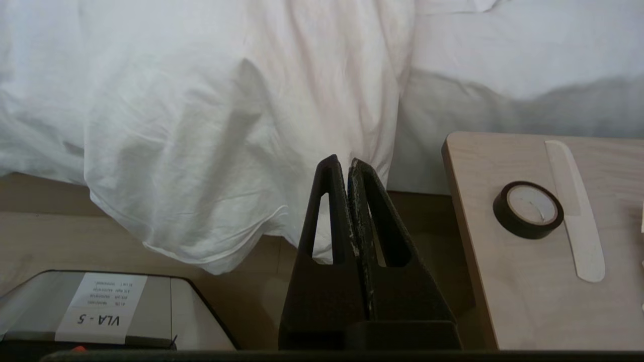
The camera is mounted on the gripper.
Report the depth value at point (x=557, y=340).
0.254 m

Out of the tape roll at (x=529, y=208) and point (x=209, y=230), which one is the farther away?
point (x=209, y=230)

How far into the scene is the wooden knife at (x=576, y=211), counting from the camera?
0.325 m

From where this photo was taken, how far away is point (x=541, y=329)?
0.257 m

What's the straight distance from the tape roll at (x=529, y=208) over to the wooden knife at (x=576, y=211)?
0.059 m

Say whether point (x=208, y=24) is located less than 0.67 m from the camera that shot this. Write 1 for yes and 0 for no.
1

